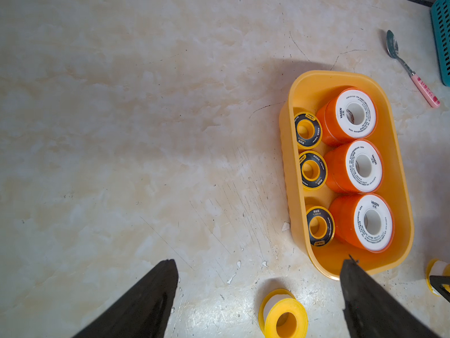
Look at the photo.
Would moving the gripper 7.8 centimeters in its pointing direction leave it still before the orange sealing tape roll @ (361, 212)? Yes.
Does aligning the hand with the yellow roll @ (283, 321) involve moving right? Yes.
In the left-right direction, how far is the orange sealing tape roll @ (361, 212) from the fingers? No need to be exact. Right 14 centimeters.
After going 5 centimeters forward, am I still short of the yellow roll @ (283, 321)? Yes.
Which vertical adjustment, up or down in the camera picture, aims the jaws straight at the yellow roll @ (283, 321)? Down.
